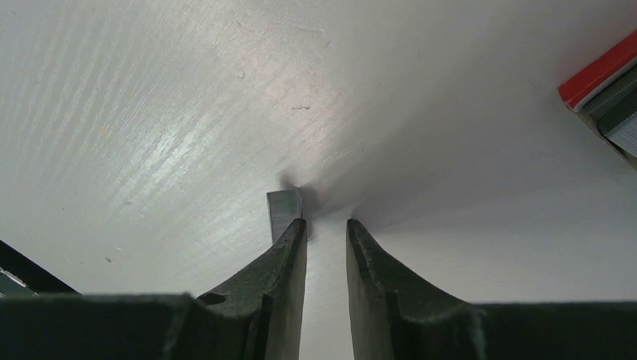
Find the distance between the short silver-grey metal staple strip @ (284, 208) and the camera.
6 in.
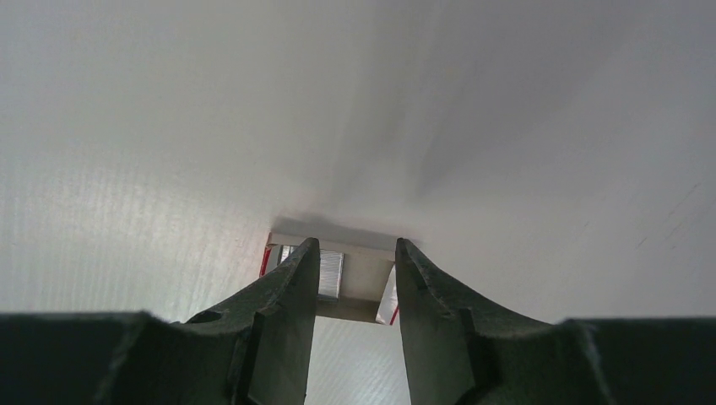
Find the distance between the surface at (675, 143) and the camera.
6 in.
